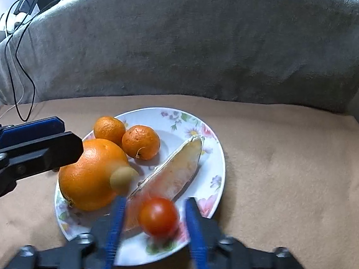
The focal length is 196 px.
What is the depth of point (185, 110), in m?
0.264
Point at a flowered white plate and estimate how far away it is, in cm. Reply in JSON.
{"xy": [217, 155], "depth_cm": 16.7}
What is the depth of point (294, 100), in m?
0.213
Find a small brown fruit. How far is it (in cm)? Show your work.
Position in the image: (121, 178)
Opposite edges: (115, 191), (130, 165)
Size in the image = √((130 - 115)² + (191 - 165)²) = 30 px
True size ≈ 2.7 cm
Depth = focal length × true size / size in the image = 196 × 2.7 / 30 = 17.6 cm
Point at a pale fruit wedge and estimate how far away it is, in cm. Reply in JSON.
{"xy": [177, 169], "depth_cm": 16.5}
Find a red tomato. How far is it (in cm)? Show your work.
Position in the image: (158, 216)
Opposite edges: (138, 215), (179, 220)
Size in the image = √((179 - 138)² + (220 - 215)²) = 41 px
True size ≈ 3.1 cm
Depth = focal length × true size / size in the image = 196 × 3.1 / 41 = 14.8 cm
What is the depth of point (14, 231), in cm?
20.2
